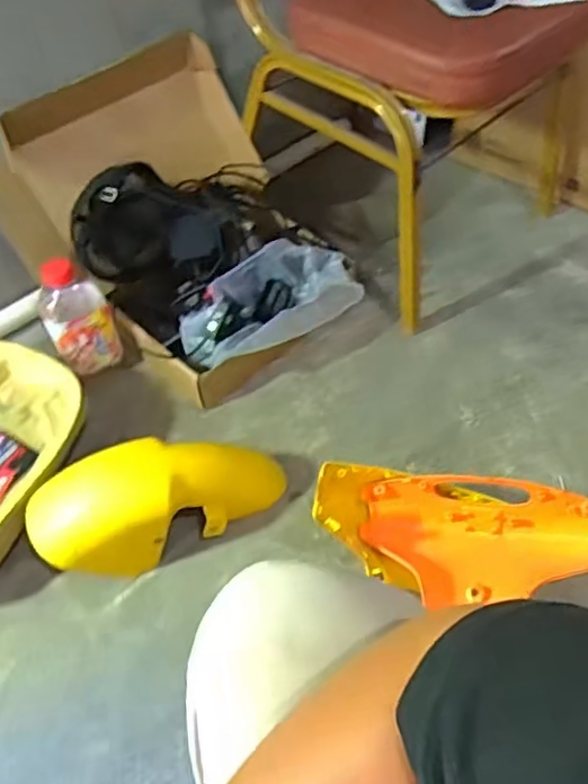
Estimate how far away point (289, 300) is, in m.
1.012
